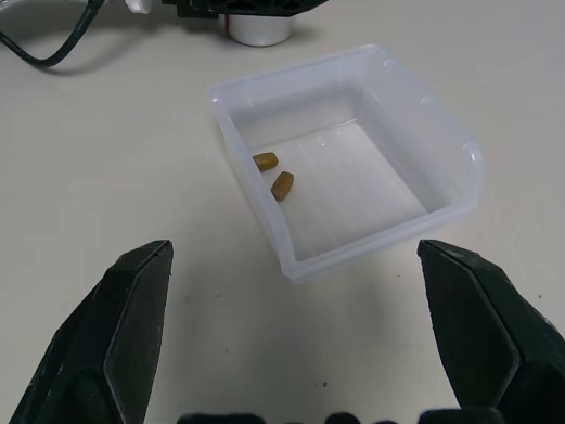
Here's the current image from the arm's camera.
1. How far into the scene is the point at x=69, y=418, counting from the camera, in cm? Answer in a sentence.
Measured from the camera, the point at x=69, y=418 is 7 cm away.
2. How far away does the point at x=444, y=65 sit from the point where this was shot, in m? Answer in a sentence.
The depth of the point at x=444, y=65 is 0.31 m.
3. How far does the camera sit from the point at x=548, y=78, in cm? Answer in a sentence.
The point at x=548, y=78 sits 30 cm from the camera.
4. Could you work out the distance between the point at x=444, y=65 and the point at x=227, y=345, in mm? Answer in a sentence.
The direct distance between the point at x=444, y=65 and the point at x=227, y=345 works out to 246 mm.
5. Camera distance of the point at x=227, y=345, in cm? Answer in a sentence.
From where the picture was taken, the point at x=227, y=345 is about 18 cm away.
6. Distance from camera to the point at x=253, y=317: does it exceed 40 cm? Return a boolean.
False
